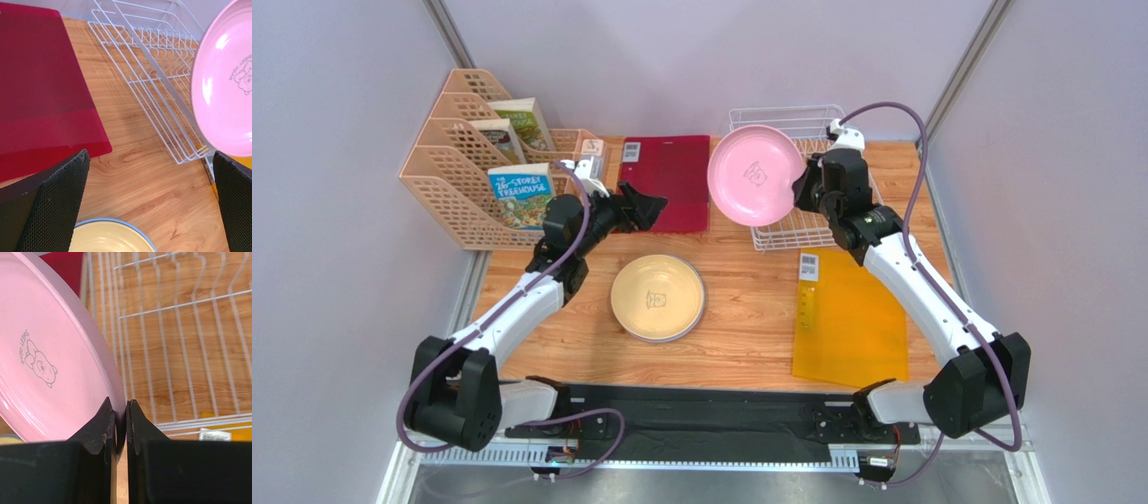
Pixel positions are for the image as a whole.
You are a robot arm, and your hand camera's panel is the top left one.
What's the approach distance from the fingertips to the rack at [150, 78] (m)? Close to 0.362 m.
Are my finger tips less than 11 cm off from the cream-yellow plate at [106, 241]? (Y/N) N
